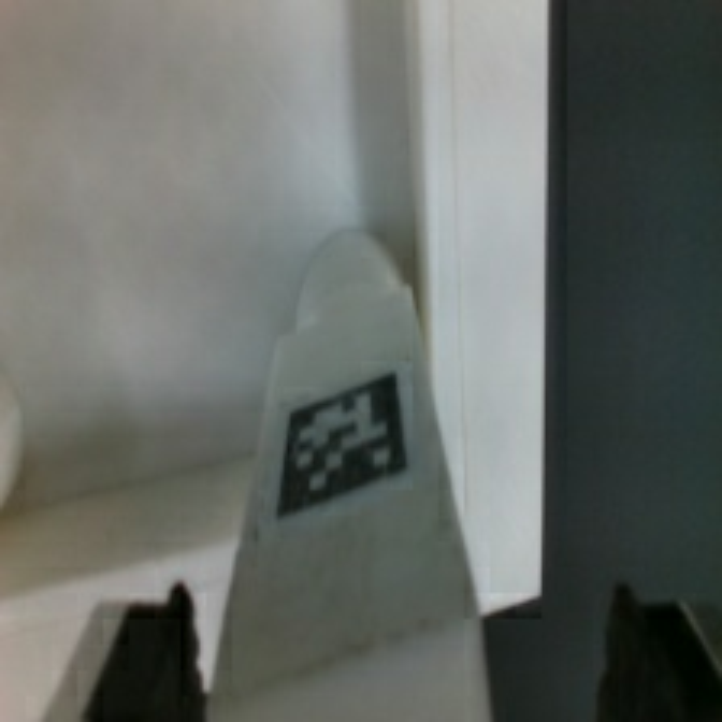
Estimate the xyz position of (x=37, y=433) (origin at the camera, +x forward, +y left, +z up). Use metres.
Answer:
(0.152, 0.098, -0.013)

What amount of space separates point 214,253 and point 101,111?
3.4 centimetres

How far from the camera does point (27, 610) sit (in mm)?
137

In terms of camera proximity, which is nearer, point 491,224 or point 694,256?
point 491,224

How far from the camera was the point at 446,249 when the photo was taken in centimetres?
12.0

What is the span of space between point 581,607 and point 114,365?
0.529ft

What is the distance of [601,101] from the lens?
0.14 m

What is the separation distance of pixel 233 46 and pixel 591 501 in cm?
13.8

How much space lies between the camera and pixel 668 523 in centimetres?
17.6

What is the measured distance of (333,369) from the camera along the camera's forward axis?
0.10 m

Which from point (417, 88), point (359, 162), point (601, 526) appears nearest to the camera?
point (417, 88)

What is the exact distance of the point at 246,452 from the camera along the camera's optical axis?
0.16 metres

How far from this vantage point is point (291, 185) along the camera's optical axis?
0.14m

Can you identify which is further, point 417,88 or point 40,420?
point 40,420

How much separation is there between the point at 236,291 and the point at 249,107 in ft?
0.10

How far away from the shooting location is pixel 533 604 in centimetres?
18.1

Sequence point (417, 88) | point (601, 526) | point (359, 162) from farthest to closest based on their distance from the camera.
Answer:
point (601, 526) → point (359, 162) → point (417, 88)

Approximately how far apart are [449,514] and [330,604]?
18 millimetres

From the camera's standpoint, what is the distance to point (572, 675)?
189mm

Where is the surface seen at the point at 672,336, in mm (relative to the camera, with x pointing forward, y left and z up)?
(160, -96, 3)

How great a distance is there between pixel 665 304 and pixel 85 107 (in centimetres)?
16.9

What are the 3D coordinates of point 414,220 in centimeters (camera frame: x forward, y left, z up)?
(14.4, -1.4, 2.1)
